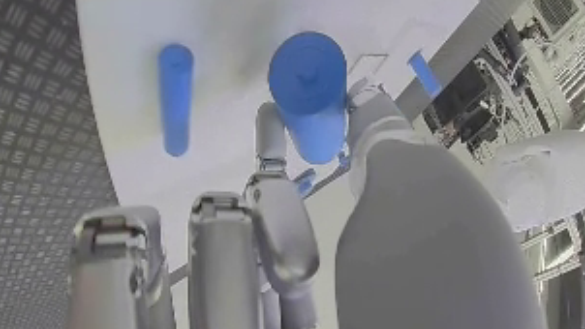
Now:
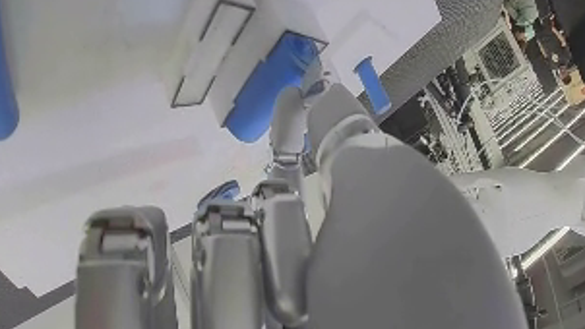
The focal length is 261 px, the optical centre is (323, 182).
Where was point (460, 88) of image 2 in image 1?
[512, 49]
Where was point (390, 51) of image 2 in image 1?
[436, 39]
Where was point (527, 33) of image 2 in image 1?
out of view
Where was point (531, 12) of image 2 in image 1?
out of view
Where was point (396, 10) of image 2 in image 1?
[429, 9]
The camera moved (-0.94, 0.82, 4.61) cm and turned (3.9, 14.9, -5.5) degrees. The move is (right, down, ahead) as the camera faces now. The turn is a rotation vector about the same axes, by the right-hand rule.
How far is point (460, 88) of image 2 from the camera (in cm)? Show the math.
Match in image 1: (512, 49)
Lens distortion: too large to triangulate
Depth: about 68.8 cm
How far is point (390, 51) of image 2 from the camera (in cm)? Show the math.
Match in image 1: (436, 39)
Lens distortion: too large to triangulate
Depth: about 25.8 cm
